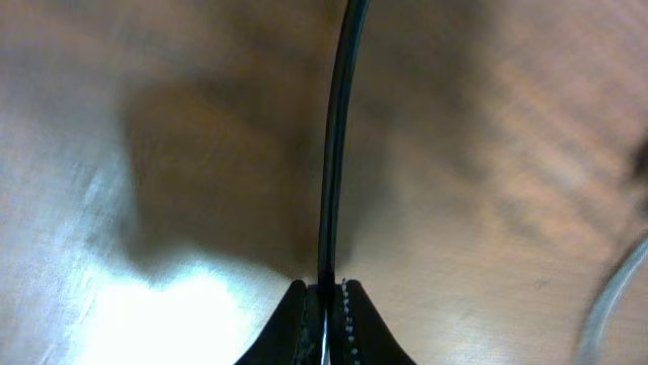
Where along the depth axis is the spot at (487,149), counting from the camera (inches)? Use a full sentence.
From the lens, the spot at (487,149) is about 4.4 inches away.
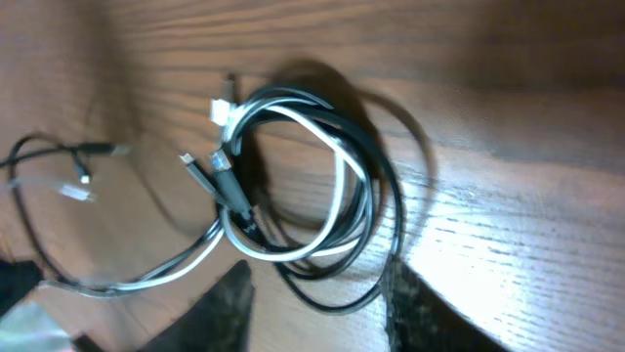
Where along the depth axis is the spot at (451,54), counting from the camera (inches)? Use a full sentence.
From the lens, the spot at (451,54) is about 4.8 inches away.
